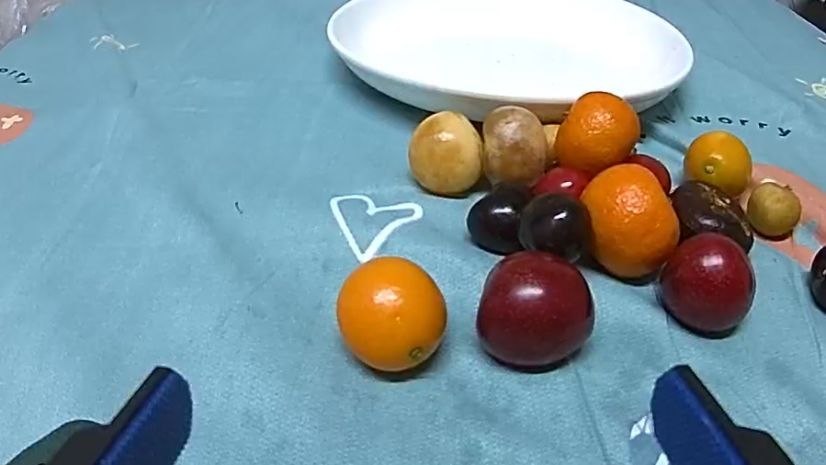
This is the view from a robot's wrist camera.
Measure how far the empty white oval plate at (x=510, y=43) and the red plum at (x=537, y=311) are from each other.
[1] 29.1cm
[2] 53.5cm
1

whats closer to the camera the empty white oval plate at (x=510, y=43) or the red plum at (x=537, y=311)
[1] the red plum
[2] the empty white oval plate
1

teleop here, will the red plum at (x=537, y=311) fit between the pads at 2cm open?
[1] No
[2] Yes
1

